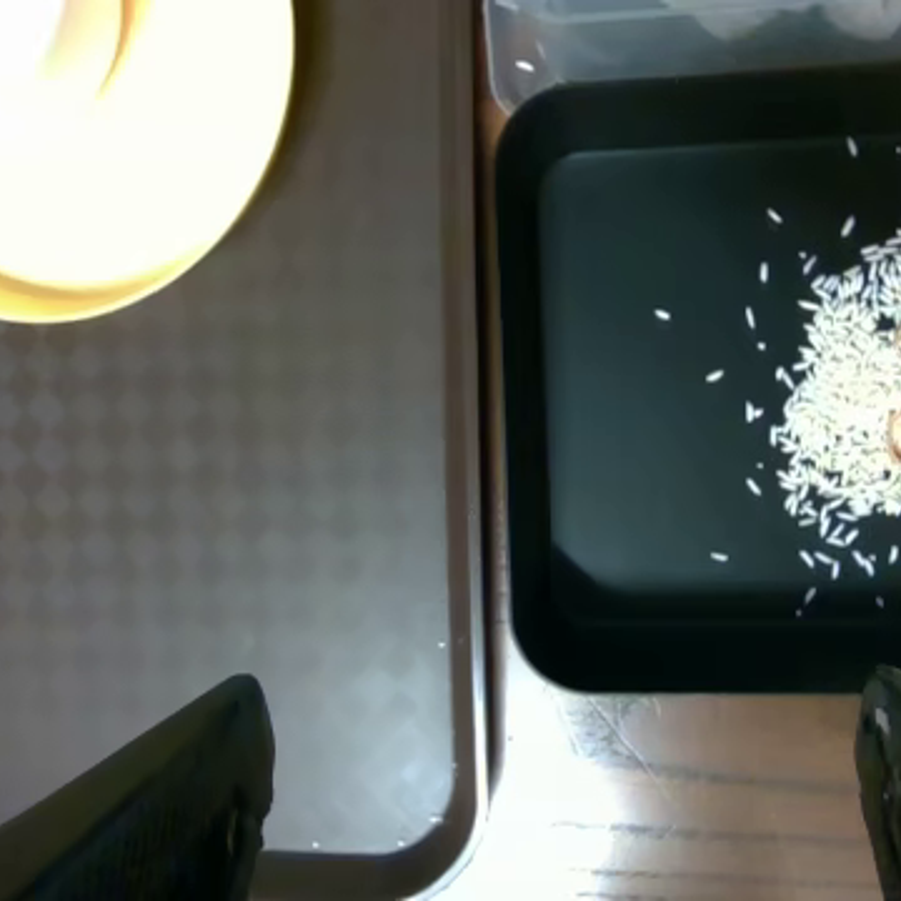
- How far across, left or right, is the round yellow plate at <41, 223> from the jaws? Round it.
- Left by 19 cm
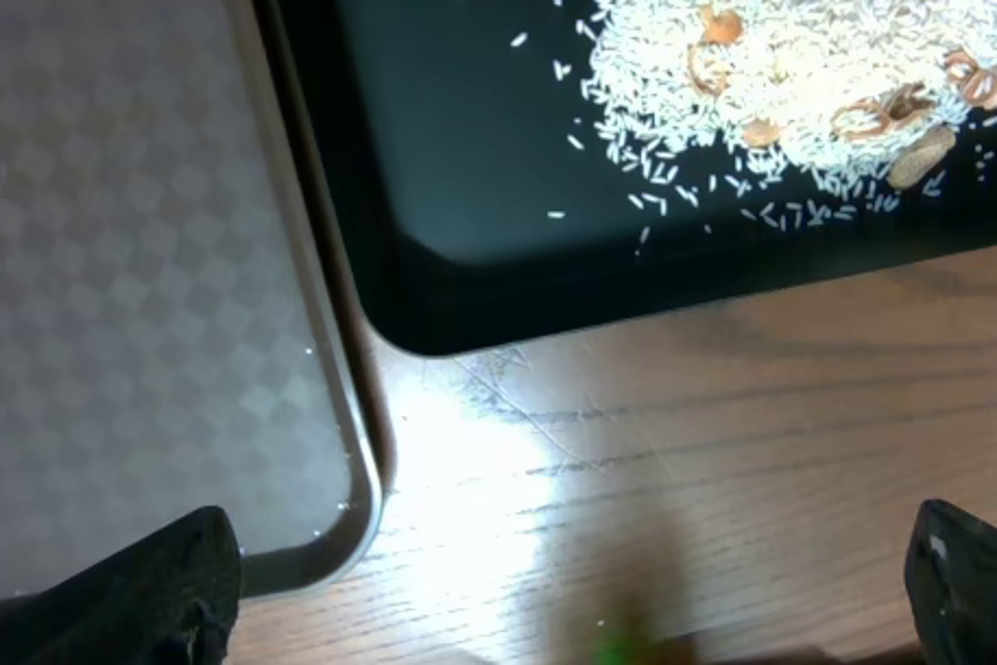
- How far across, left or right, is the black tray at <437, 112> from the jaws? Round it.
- Left by 4 cm
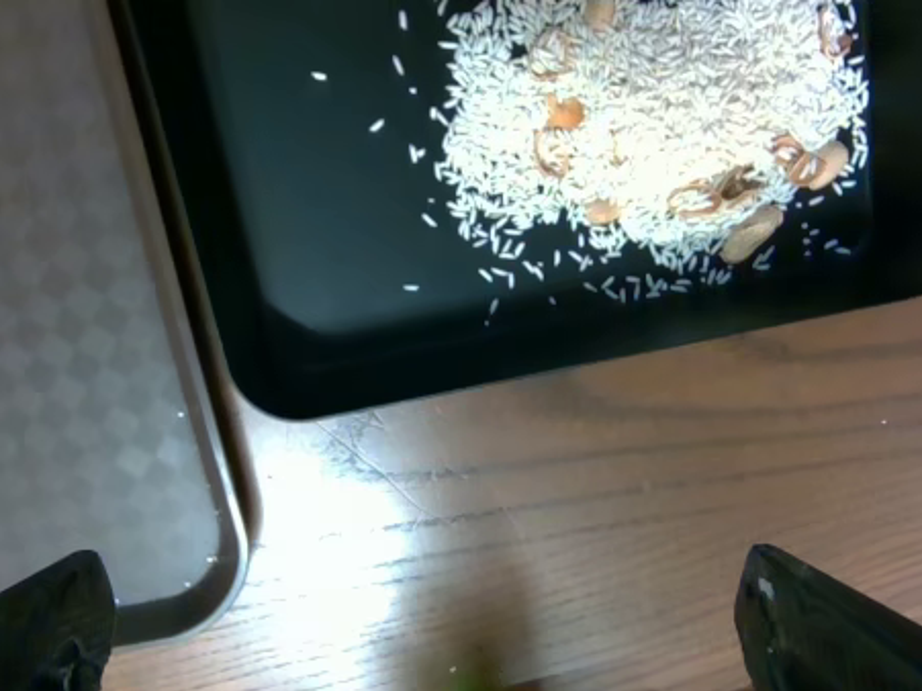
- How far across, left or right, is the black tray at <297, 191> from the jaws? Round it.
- Left by 5 cm
